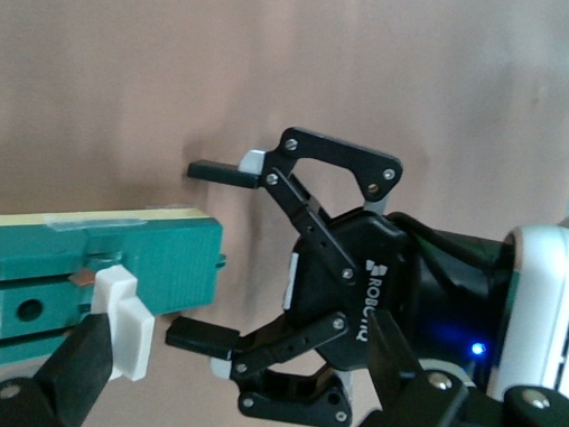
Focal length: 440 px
(1) Fingertips to the white lever at column 127, row 322, what's the distance?
Solution: 42 millimeters.
(2) Fingertips to the switch at column 76, row 277, what's the distance?
Solution: 65 millimeters.
